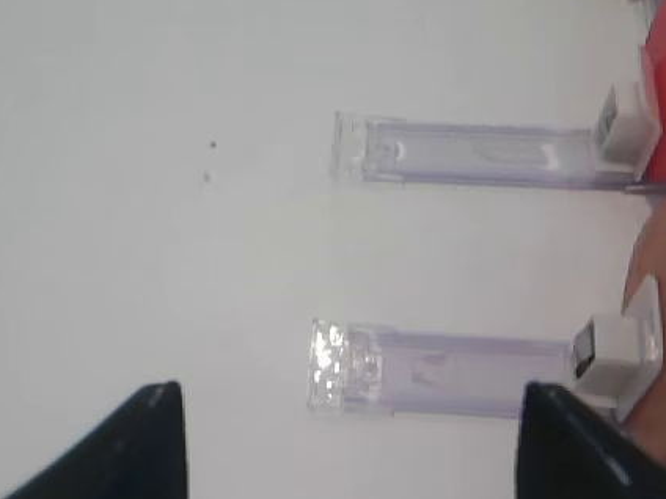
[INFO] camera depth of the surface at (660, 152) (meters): 0.34
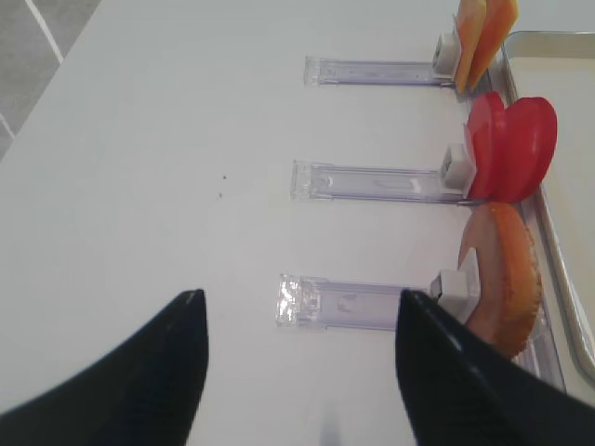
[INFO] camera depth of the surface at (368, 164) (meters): 0.41
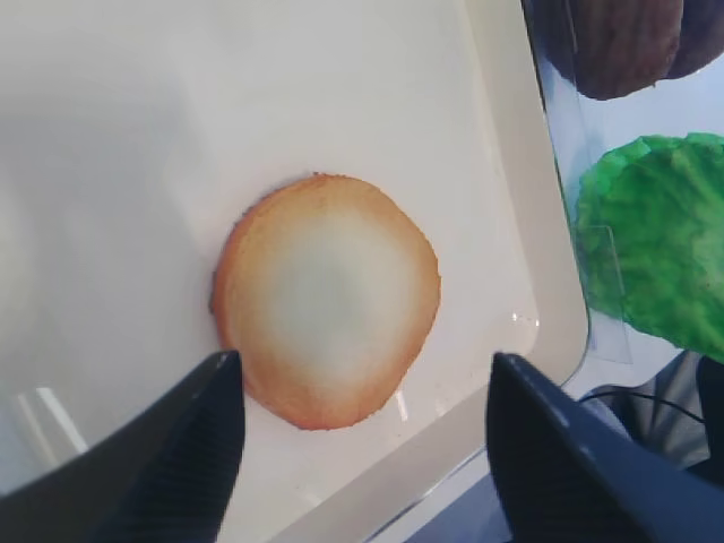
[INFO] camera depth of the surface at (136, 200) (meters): 0.19
